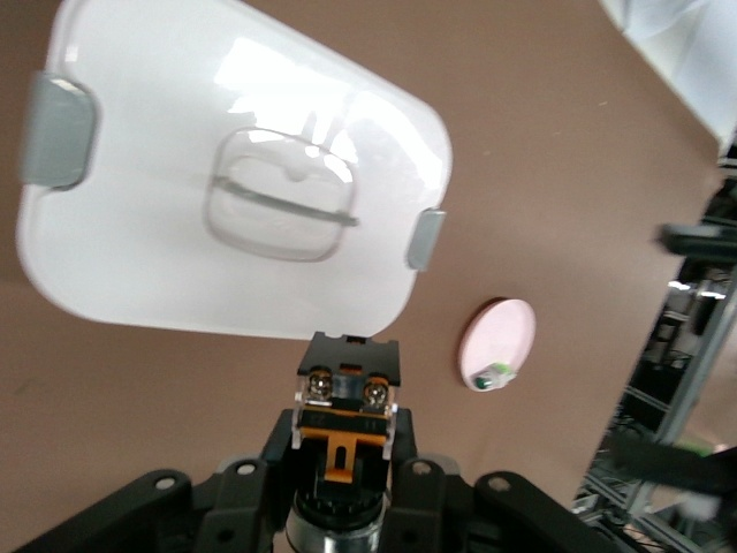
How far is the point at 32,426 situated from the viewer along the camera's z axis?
1.468ft

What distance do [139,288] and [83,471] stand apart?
30.9 cm

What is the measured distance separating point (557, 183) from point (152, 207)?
0.69 meters

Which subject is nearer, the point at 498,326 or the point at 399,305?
the point at 399,305

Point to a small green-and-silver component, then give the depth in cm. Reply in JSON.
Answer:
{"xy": [494, 373], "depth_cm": 84.3}

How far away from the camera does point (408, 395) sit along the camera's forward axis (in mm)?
746

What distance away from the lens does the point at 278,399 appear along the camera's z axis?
0.60 meters

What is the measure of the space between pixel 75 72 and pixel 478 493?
1.000 feet

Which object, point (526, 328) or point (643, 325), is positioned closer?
point (526, 328)

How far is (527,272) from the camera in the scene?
82.2cm

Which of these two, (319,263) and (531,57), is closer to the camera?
(319,263)

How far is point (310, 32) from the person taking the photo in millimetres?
473

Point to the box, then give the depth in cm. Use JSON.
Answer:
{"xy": [149, 230], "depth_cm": 30.7}

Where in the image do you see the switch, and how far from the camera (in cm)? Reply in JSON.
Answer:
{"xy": [348, 406], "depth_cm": 12.4}

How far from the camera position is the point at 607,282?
1.00 metres

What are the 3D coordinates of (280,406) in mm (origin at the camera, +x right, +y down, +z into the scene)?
(-125, 170, 608)

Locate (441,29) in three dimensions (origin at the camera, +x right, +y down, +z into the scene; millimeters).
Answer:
(88, -318, 559)

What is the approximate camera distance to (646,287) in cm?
111.9

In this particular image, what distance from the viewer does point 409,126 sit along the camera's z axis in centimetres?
39.7

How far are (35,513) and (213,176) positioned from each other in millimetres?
435
